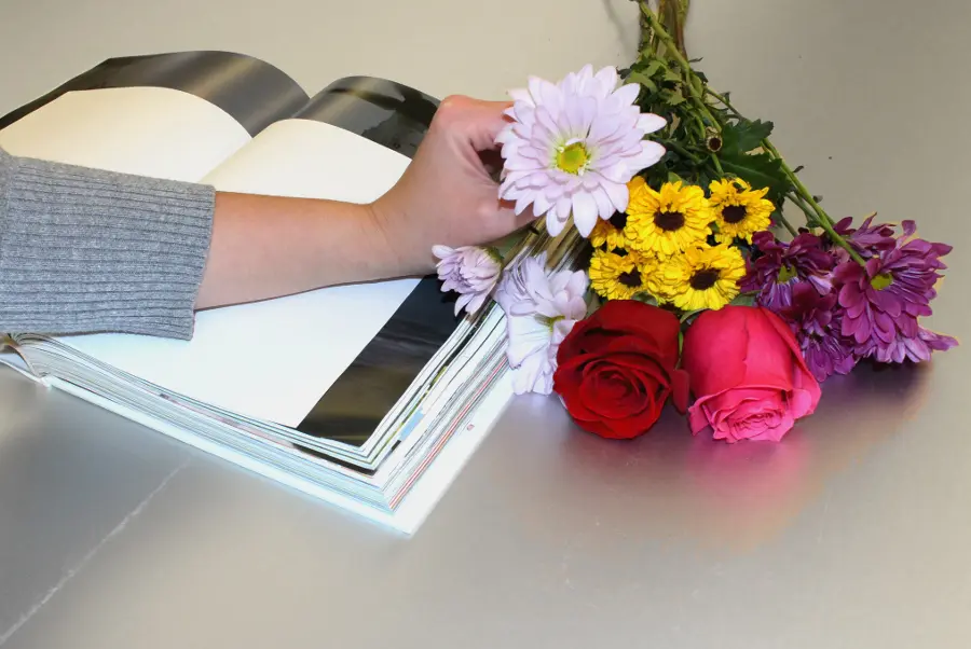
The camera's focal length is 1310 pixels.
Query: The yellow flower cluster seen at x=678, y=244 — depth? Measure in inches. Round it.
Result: 27 inches
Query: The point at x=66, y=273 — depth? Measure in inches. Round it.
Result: 29 inches
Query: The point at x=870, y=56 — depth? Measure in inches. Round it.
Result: 38 inches
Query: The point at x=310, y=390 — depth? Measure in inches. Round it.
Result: 28 inches
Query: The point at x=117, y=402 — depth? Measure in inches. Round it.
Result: 30 inches
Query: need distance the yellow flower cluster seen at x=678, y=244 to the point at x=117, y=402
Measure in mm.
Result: 341 millimetres
